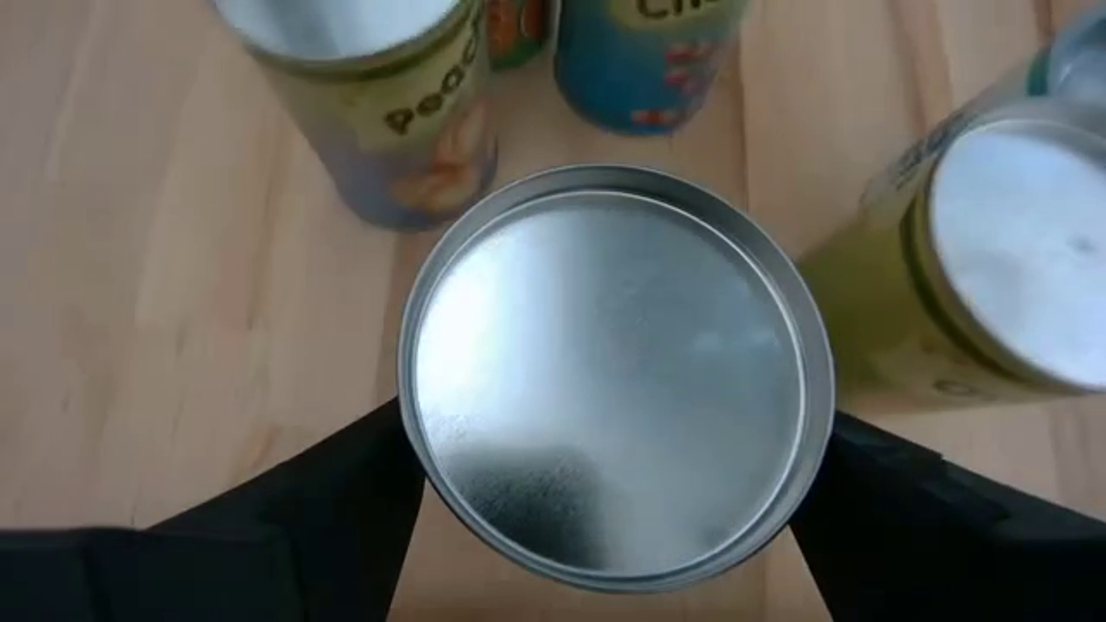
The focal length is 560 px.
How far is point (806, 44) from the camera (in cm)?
24.7
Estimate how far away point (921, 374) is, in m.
0.139
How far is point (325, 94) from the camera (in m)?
0.137
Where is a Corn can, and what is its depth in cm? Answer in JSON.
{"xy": [958, 279], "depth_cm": 11.6}
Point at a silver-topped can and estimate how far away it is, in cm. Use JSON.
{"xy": [1061, 75], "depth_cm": 15.2}
